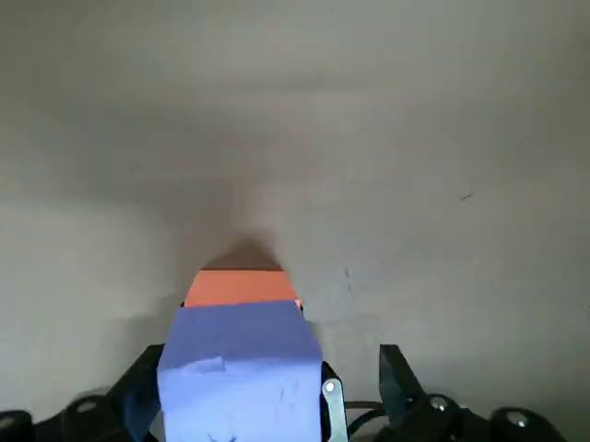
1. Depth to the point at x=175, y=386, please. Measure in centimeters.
11.2 centimeters.
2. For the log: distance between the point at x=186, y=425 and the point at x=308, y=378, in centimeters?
4.2 centimeters.
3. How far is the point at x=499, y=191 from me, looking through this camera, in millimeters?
265 millimeters.
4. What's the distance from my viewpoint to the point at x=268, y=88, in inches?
9.1 inches.
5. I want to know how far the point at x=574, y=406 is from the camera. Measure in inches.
11.9 inches.
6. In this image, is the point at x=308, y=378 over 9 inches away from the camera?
No.
